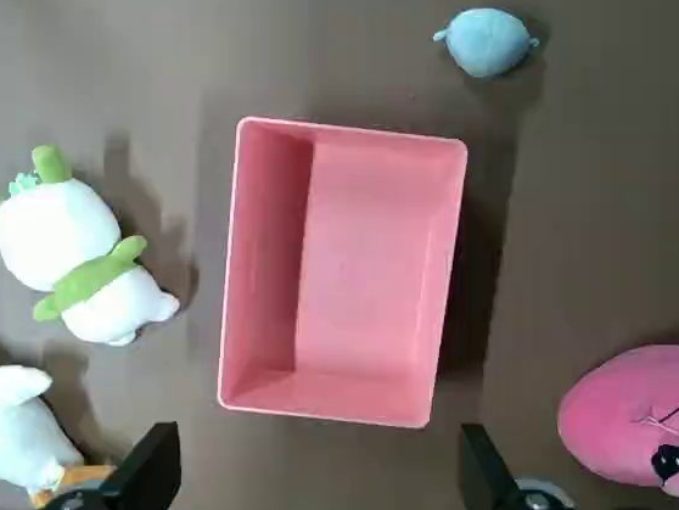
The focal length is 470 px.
sensor-to-surface at column 9, row 212 distance: 537 mm
range to the surface at column 543, row 279: 598 mm
the surface at column 169, row 343 range from camera: 629 mm
the surface at column 595, row 482 camera depth: 627 mm
the surface at column 368, row 39 observed depth: 572 mm
